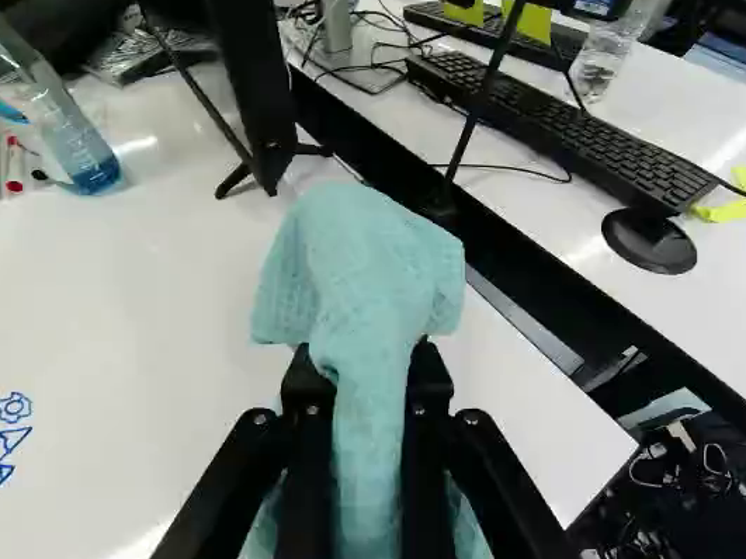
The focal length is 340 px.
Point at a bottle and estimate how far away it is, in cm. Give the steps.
Location: (21, 79)
Endpoints: (4, 102), (49, 66)
Size in pixels = sqrt((49 - 4)^2 + (102 - 66)^2) = 58 px
Real size ≈ 5.5 cm
Distance from the camera = focal length * real size / size in pixels = 340 * 5.5 / 58 = 32.2 cm
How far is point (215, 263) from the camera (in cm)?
33.7
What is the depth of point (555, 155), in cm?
40.9
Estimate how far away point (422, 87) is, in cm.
52.8
